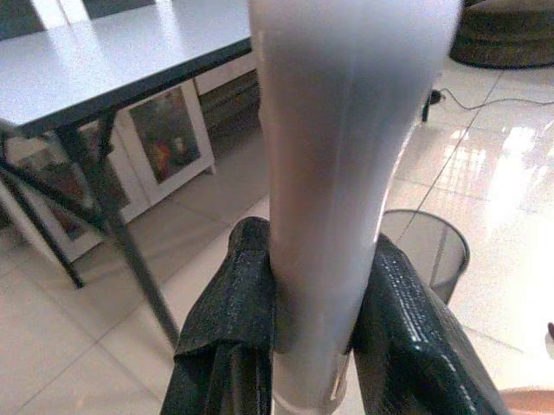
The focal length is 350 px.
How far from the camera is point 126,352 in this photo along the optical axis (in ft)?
2.856

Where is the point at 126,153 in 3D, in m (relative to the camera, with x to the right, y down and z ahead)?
(-0.494, -0.177, 1.144)

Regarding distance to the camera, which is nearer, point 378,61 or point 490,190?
point 378,61

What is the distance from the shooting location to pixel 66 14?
0.880 meters

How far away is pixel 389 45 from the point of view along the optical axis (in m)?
0.062

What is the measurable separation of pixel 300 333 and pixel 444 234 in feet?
2.503

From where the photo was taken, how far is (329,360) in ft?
0.263

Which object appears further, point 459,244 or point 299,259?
point 459,244

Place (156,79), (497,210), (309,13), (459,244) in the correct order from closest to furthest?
1. (309,13)
2. (156,79)
3. (459,244)
4. (497,210)

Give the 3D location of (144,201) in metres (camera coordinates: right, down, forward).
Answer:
(-0.474, -0.022, 1.248)

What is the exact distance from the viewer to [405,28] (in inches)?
2.36

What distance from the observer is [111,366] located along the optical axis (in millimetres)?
848

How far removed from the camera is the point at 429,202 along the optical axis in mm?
1199

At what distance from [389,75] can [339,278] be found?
0.039m

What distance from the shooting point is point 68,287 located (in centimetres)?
104.7

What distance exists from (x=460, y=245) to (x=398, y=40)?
0.763 meters

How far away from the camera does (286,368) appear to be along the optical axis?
0.082m

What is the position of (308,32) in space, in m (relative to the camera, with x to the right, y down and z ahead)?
(0.005, -0.030, 0.061)

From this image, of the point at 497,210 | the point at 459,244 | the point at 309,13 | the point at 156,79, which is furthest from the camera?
the point at 497,210

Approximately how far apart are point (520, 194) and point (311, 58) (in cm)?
138.3

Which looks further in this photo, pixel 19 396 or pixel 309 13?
pixel 19 396

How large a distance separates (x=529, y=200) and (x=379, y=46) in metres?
1.360

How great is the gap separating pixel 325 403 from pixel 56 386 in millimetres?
979
